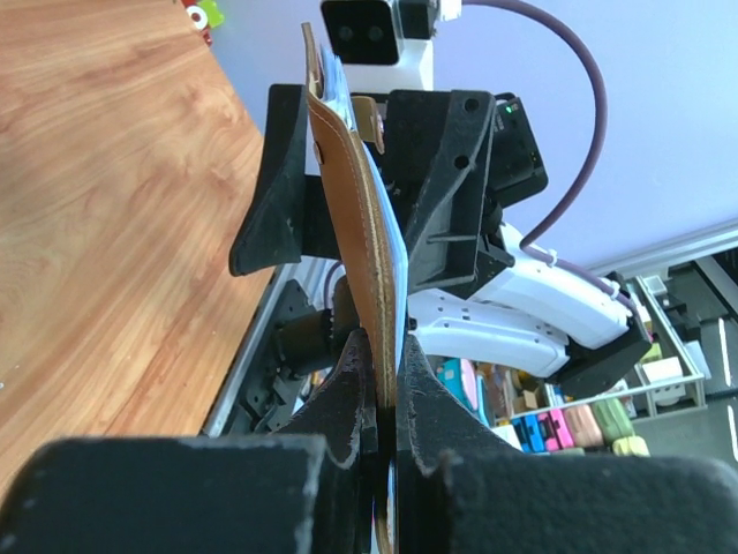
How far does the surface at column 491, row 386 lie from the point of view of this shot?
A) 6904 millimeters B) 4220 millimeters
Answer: B)
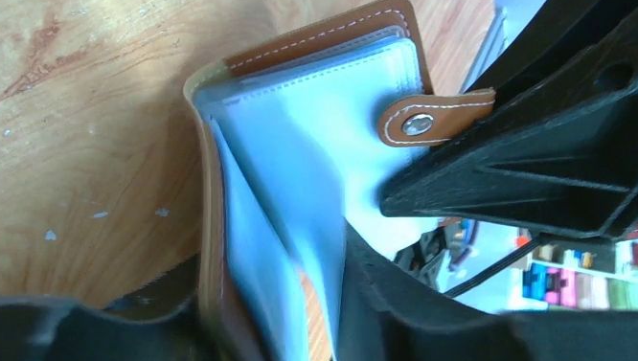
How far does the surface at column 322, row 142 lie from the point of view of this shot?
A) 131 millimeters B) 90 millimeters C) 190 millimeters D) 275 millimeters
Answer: A)
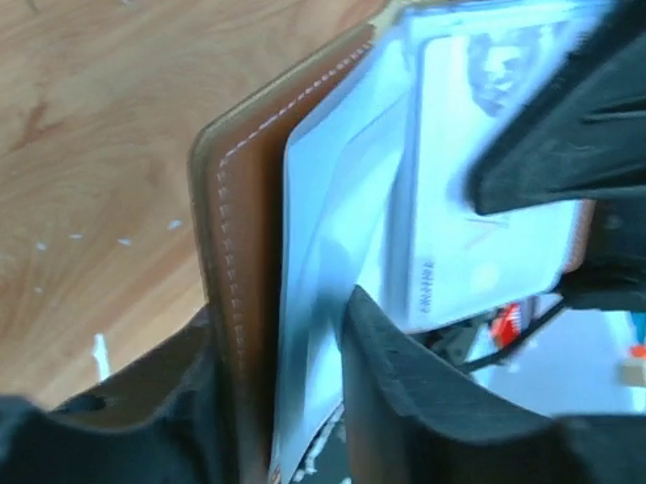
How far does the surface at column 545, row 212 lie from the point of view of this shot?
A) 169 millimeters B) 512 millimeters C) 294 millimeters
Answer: A)
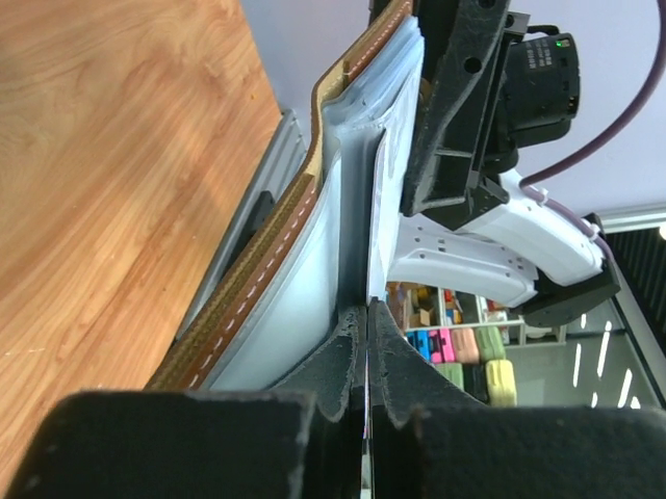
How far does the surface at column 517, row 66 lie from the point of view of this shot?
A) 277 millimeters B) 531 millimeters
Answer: A)
